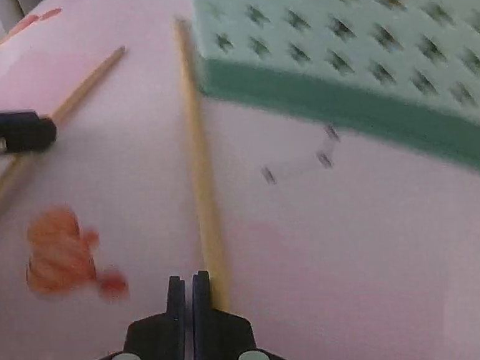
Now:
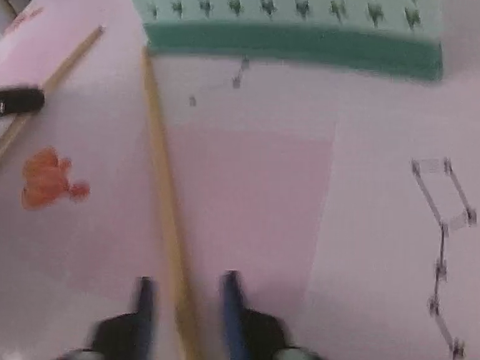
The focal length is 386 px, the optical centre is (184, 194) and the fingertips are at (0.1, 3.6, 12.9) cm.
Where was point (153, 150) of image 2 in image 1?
[204, 232]
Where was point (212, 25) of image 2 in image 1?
[301, 79]
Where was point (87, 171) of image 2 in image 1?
[120, 253]
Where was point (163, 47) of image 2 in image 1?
[224, 91]
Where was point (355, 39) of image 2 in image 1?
[470, 131]
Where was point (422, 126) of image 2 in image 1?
out of view
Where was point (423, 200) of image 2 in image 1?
out of view
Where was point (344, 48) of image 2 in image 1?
[456, 139]
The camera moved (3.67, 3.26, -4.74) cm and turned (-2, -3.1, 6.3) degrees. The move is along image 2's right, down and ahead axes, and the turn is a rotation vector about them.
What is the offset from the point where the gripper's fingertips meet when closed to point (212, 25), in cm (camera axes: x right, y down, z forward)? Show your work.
In image 1: (301, 79)
Lens distortion: large, but it mostly cancels out here
With the camera's turn undone = (301, 79) rotated by (2, 3.1, -6.3) degrees = (311, 48)
Disparity in x = 311 - 212 = 99 px
Pixels from centre = 311 - 184 = 127 px
Depth = (focal length × move right - pixels from centre × move ahead) / disparity = (386 × 3.67 - 127 × (-4.74)) / 99 = (1416.62 - (-601.98)) / 99 = 2018.6 / 99 = 20.4 cm
Right of the camera ≈ 1.6 cm
Down from the camera ≈ -9.6 cm
Offset = (right, down, depth) - fingertips = (1.6, -9.6, 20.4) - (0.1, 3.6, 12.9) = (1.5, -13.2, 7.5) cm
Would the fingertips close on that exact spot? no
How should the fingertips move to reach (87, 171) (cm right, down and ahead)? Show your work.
In image 1: (120, 253)
Lens distortion: small
With the camera's turn undone = (120, 253) rotated by (2, 3.1, -6.3) degrees = (148, 244)
Disparity in y = 244 - 171 = 73 px
Pixels from centre = 244 - 194 = 50 px
Depth = (focal length × move down - pixels from centre × move ahead) / disparity = (386 × 3.26 - 50 × (-4.74)) / 73 = (1258.36 - (-237)) / 73 = 1495.36 / 73 = 20.5 cm
Right of the camera ≈ -5.3 cm
Down from the camera ≈ -1.3 cm
Offset = (right, down, depth) - fingertips = (-5.3, -1.3, 20.5) - (0.1, 3.6, 12.9) = (-5.4, -4.9, 7.6) cm
Would the fingertips close on that exact spot? no
